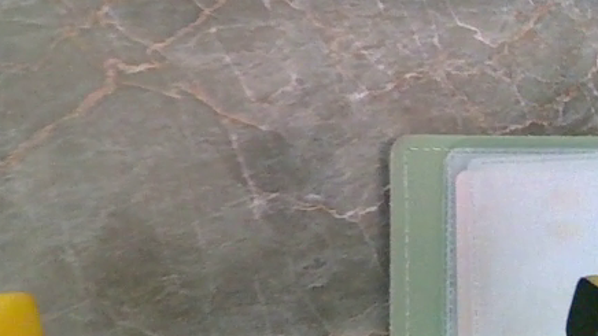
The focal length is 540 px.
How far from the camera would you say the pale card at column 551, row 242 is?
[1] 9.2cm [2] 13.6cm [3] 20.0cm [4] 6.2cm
2
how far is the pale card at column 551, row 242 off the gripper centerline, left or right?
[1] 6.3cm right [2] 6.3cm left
1
